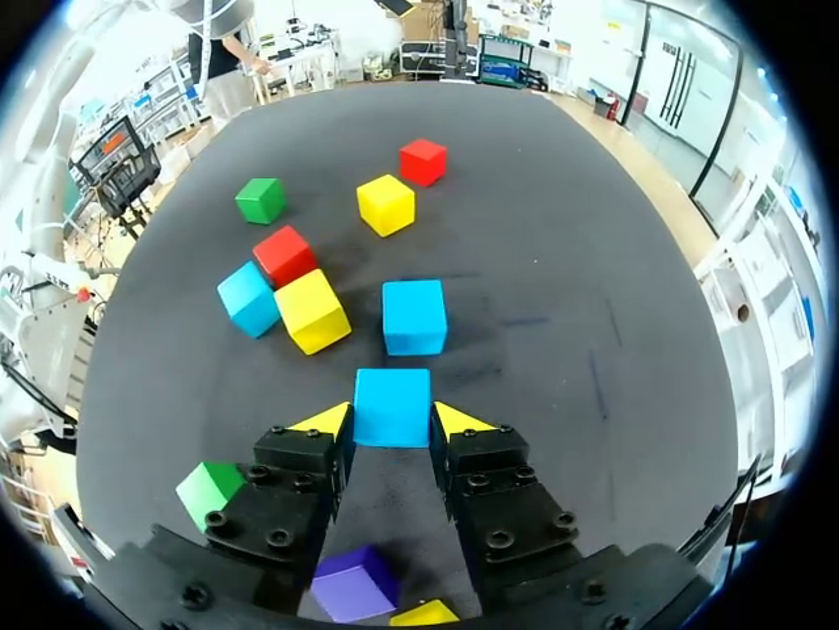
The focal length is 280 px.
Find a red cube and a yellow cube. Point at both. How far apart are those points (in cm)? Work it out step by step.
Red cube: pixel (424, 158), depth ≈ 20.5 cm
Yellow cube: pixel (312, 314), depth ≈ 13.4 cm
Gap across the image ≈ 14.1 cm
Depth gap = 20.5 − 13.4 = 7.1 cm
Distance = √(gap across the image² + depth gap²) = √(14.1² + 7.1²) = 15.8 cm
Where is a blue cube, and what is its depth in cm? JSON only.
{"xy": [391, 403], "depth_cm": 10.3}
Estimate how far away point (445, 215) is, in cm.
20.8
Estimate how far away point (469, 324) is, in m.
0.161
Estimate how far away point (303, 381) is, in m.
0.146
